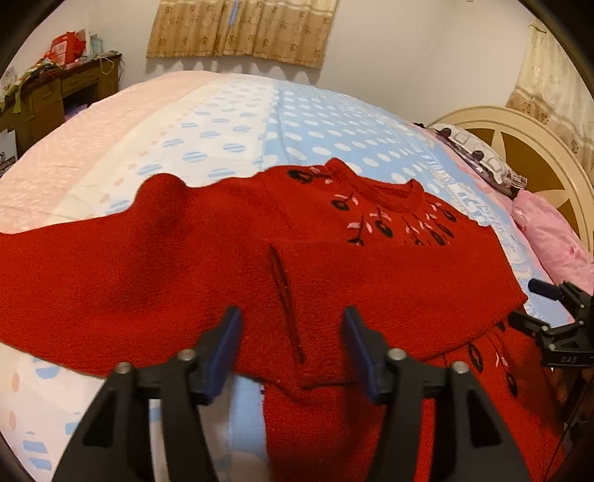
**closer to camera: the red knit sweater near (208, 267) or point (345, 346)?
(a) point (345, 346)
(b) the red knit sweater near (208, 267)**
a

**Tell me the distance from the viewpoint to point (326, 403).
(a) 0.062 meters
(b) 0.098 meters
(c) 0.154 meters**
b

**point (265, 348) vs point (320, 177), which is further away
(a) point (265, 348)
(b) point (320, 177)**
b

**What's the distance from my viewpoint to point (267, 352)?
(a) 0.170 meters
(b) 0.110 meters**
b

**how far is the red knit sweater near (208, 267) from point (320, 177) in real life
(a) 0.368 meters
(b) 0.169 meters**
b

